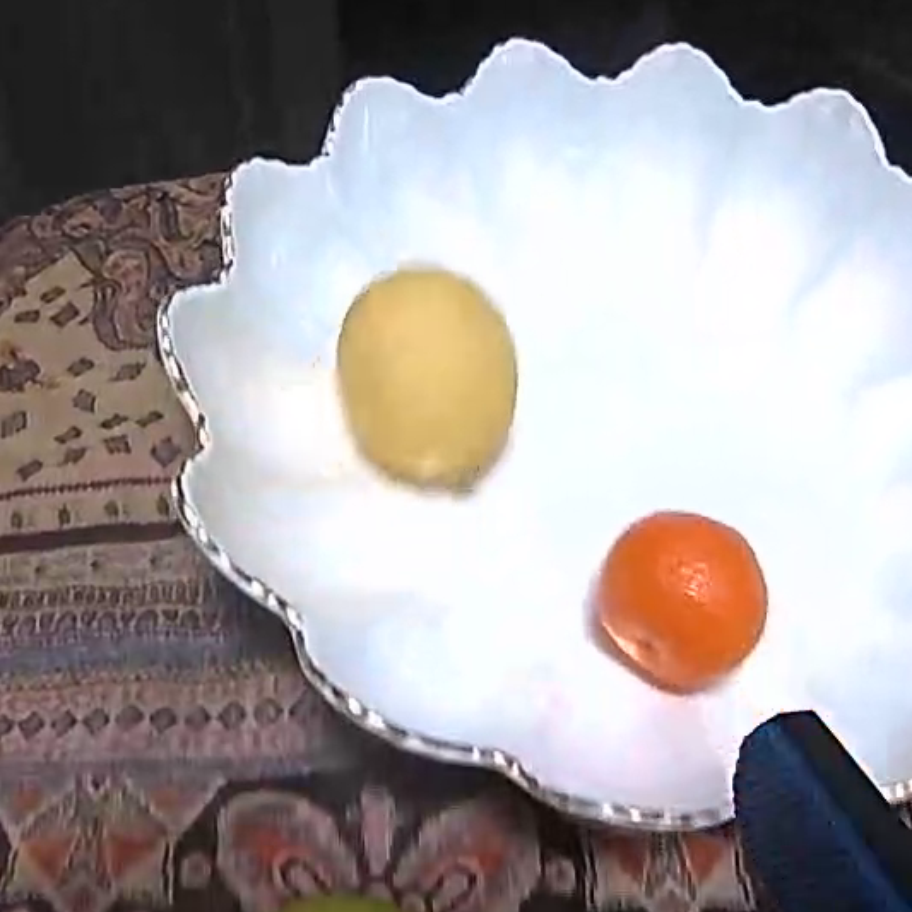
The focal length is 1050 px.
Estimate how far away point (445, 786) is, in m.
0.27
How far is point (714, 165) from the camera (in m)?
0.36
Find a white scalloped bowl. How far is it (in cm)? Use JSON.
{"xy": [861, 320], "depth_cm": 32.4}
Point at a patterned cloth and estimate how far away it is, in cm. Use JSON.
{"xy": [9, 556], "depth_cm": 32.1}
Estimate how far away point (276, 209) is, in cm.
32.7
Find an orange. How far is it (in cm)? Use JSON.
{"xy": [680, 599], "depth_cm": 25.1}
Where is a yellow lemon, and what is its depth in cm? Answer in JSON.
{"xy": [425, 377], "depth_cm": 29.1}
